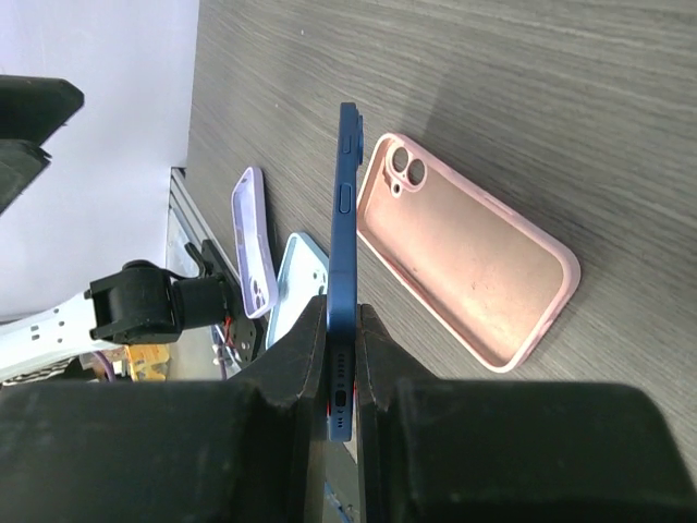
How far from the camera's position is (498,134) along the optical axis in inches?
8.53

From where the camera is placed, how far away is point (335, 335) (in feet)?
0.35

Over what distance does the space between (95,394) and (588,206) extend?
0.649ft

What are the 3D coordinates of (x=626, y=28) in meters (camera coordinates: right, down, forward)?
(0.109, -0.091, 0.166)

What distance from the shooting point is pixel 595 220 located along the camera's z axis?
0.598 ft

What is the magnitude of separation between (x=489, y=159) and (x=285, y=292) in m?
0.25

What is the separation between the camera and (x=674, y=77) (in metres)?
0.15

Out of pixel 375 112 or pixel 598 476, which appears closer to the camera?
pixel 598 476

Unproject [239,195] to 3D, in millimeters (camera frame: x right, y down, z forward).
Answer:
(-128, -75, 490)

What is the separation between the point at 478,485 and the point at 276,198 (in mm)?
413

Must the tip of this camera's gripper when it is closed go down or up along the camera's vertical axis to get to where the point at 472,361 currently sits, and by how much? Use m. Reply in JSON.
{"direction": "down", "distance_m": 0.040}

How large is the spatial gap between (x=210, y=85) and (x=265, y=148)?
18.6cm

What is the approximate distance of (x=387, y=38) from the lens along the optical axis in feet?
0.90

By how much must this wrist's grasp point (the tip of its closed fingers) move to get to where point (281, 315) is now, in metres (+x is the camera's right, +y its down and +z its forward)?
(-0.067, 0.037, 0.283)

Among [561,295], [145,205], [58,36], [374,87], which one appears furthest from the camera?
[145,205]

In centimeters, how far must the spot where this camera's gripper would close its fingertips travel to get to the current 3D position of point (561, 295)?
10.6

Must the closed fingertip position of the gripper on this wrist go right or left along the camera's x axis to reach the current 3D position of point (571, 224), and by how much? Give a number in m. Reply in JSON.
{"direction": "right", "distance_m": 0.102}

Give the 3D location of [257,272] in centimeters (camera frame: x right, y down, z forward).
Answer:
(-9.7, 1.3, 45.0)

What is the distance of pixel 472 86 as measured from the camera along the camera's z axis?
0.742 feet

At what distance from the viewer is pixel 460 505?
0.03 metres

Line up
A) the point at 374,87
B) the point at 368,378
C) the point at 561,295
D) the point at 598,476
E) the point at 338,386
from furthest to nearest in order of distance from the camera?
the point at 374,87, the point at 561,295, the point at 338,386, the point at 368,378, the point at 598,476

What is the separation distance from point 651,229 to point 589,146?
0.04 meters

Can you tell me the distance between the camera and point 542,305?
204 mm

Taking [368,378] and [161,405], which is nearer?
[161,405]

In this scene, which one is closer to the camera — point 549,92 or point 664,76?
point 664,76

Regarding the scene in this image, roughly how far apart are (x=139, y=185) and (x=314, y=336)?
0.73 meters

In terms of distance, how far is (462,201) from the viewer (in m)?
0.24
